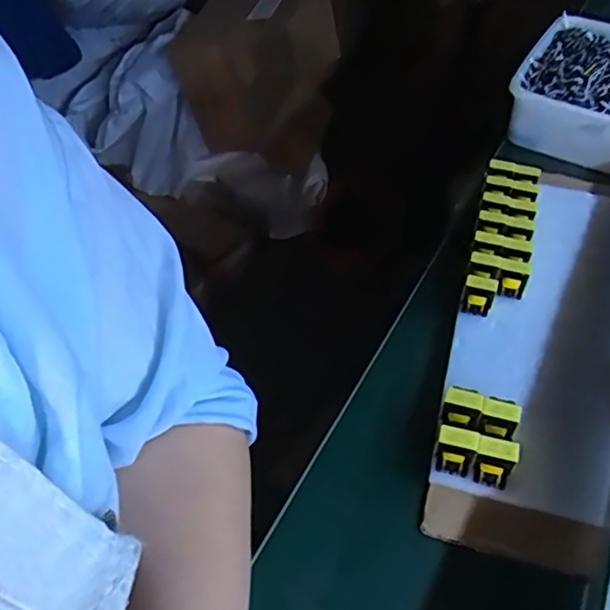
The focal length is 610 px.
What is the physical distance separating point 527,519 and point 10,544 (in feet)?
0.78

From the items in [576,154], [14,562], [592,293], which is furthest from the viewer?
[576,154]

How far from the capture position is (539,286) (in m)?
0.42

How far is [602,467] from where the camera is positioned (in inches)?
12.30

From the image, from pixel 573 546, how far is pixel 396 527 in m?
0.09

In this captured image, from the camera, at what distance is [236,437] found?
31.6cm

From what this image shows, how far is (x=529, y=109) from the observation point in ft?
1.82

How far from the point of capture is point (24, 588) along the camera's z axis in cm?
16.8

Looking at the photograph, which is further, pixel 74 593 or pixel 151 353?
pixel 151 353

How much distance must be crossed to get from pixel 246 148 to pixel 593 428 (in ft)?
4.34

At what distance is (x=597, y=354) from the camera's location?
0.38 meters

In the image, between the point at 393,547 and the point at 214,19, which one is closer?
the point at 393,547

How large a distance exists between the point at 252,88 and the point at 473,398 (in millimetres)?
1425

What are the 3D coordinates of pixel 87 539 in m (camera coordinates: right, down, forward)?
(-0.068, 0.073, 0.189)

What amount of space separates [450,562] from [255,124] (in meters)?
1.41

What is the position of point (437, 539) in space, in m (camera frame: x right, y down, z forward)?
(0.066, 0.116, 0.296)

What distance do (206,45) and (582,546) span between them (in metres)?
1.53

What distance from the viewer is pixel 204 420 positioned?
305 millimetres

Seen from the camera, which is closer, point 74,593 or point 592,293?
point 74,593

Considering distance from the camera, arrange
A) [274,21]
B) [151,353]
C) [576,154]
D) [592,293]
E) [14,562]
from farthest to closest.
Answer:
1. [274,21]
2. [576,154]
3. [592,293]
4. [151,353]
5. [14,562]

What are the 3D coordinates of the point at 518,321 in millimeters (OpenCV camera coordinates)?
(143, 11, 406)

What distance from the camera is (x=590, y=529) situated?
0.29 meters

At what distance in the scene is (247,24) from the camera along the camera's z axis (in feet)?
5.23
